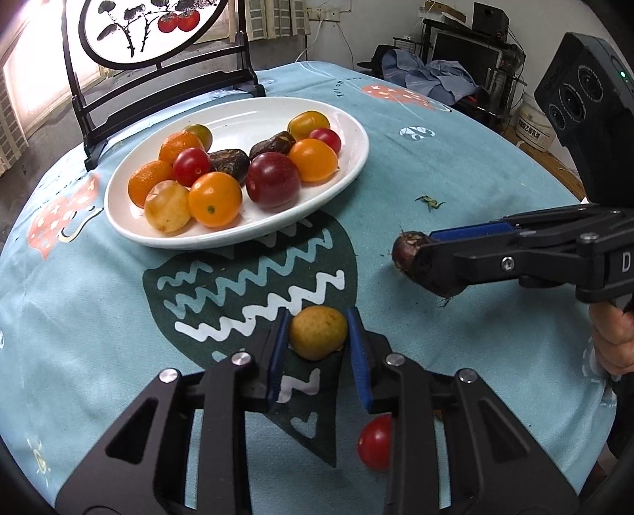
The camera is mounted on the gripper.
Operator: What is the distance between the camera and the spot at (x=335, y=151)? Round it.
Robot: 20 cm
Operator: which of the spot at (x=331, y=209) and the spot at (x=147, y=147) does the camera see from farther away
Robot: the spot at (x=147, y=147)
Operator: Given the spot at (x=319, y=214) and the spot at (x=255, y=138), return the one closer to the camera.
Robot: the spot at (x=319, y=214)
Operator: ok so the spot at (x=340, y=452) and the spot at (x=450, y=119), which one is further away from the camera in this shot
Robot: the spot at (x=450, y=119)
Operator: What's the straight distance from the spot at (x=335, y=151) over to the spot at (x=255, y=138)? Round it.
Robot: 11 cm
